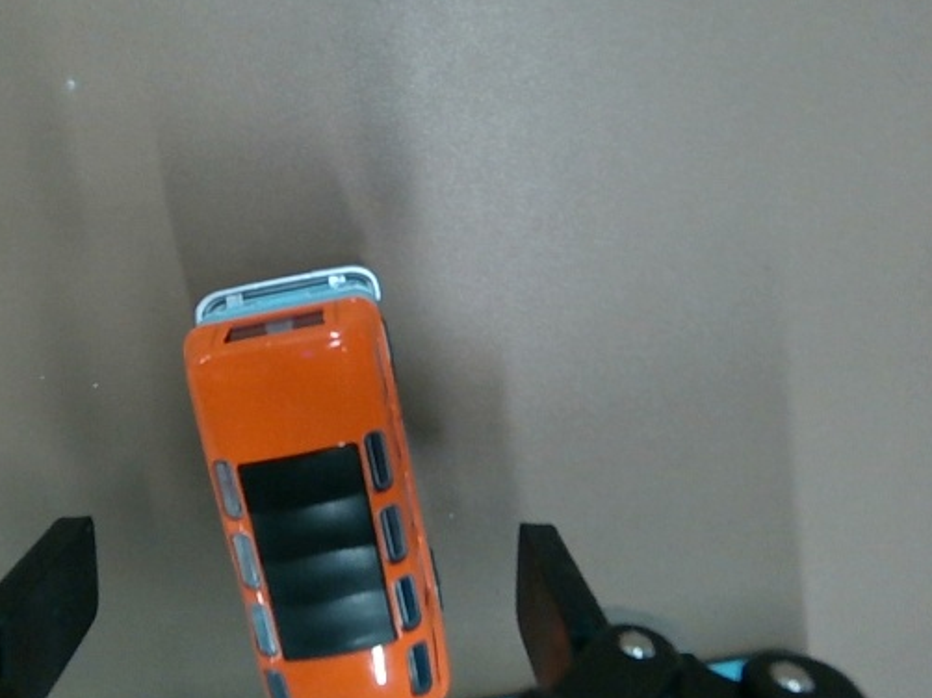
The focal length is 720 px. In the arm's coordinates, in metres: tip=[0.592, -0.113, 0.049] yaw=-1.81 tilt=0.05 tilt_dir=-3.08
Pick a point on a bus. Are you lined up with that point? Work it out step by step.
Bus: at (310, 505)
Where the gripper would land: (313, 541)
Error right in the picture ≈ 0.001 m
Error up in the picture ≈ 0.010 m
Picture right, in the arm's axes = (cos(yaw), sin(yaw)) = (cos(-1.81), sin(-1.81)) = (-0.237, -0.972)
Picture up, in the arm's axes = (-sin(yaw), cos(yaw)) = (0.972, -0.237)
Move = error right × picture right + error up × picture up = 0.001 × (-0.237, -0.972) + 0.010 × (0.972, -0.237) = (0.009, -0.003) m
New position = tip + move = (0.592, -0.113) + (0.009, -0.003) = (0.601, -0.116) m
Length of the move = √(0.009² + (-0.003)²) = 0.009 m
Lined up (within 0.02 m)? 0.009 < 0.02, so yes
